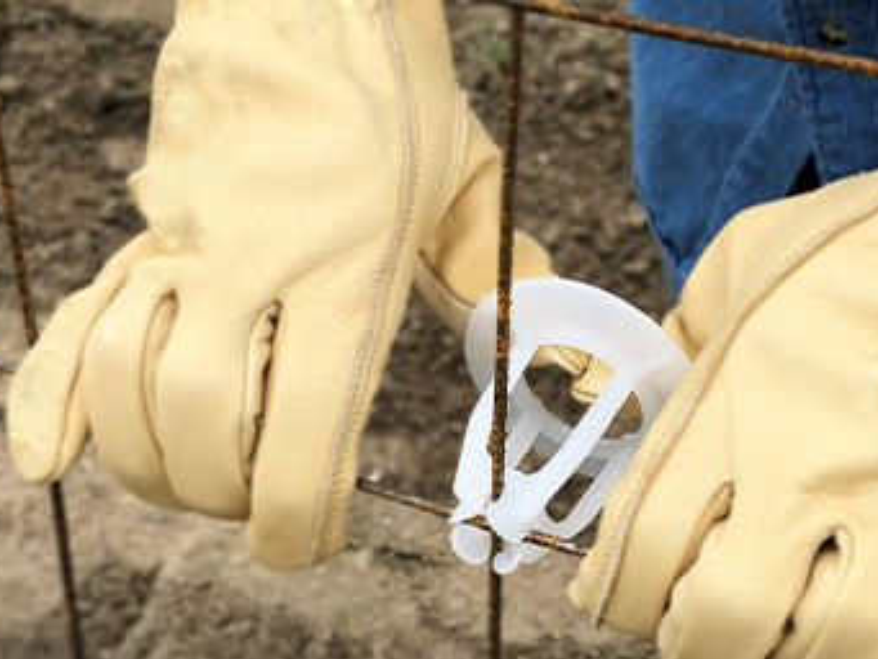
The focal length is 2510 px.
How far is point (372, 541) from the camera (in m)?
1.034
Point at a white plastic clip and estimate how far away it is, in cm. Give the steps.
Location: (541, 426)
Edge pixels: (482, 562), (611, 294)
Size in the image = √((611 - 482)² + (562 - 294)²) = 297 px
Real size ≈ 8.0 cm
Distance = focal length × real size / size in the image = 2510 × 8.0 / 297 = 67.6 cm
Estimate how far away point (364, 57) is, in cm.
69.2
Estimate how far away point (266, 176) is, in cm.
67.7
